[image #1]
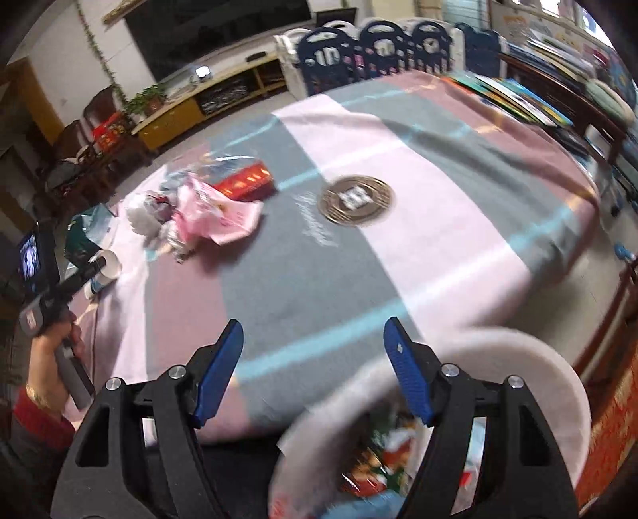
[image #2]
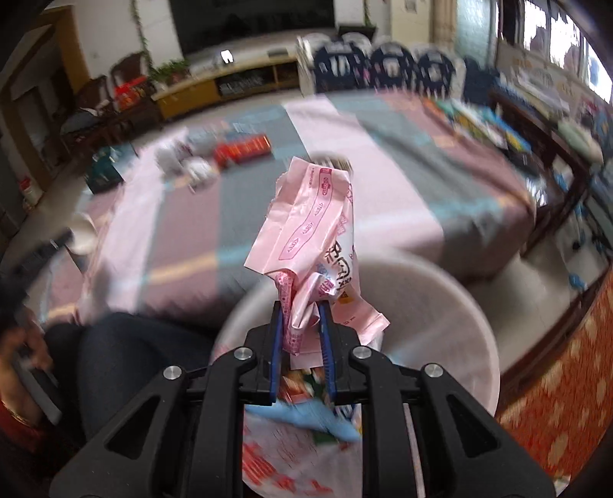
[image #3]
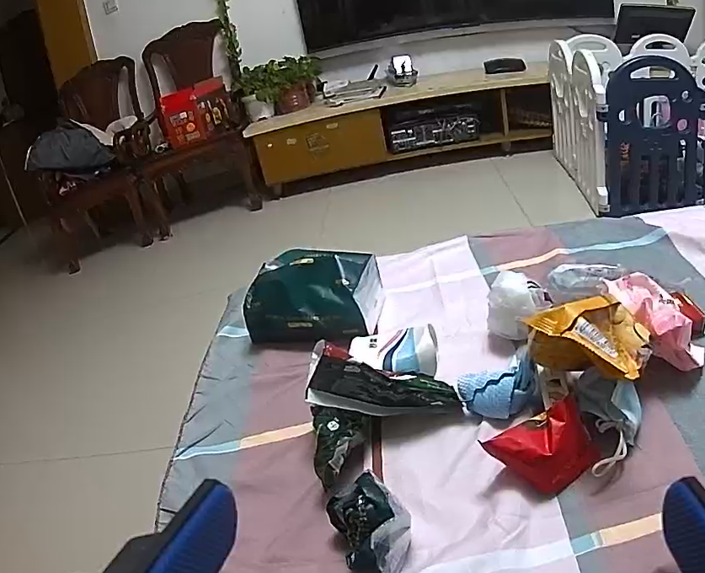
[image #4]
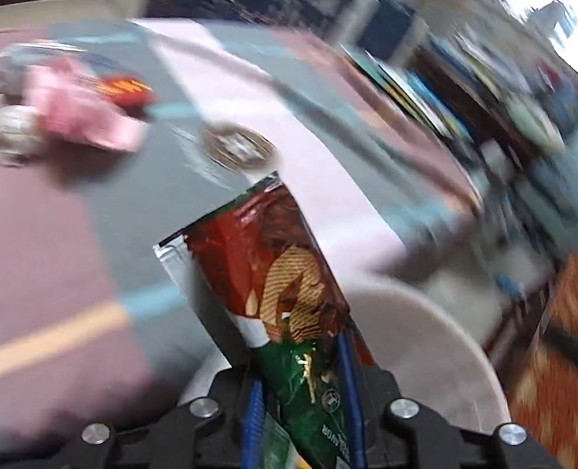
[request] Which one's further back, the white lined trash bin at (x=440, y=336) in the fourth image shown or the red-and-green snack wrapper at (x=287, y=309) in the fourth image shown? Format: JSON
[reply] {"value": "white lined trash bin"}
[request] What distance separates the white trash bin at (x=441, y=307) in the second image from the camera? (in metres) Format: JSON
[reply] {"value_m": 0.227}
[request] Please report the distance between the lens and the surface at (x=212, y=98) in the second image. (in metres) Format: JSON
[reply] {"value_m": 1.843}
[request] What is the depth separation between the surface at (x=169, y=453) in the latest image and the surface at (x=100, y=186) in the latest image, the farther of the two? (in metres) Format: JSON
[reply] {"value_m": 0.204}
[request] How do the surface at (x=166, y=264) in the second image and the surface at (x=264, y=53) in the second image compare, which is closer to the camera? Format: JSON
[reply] {"value": "surface at (x=166, y=264) in the second image"}
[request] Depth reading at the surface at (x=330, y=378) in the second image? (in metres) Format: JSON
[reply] {"value_m": 0.068}
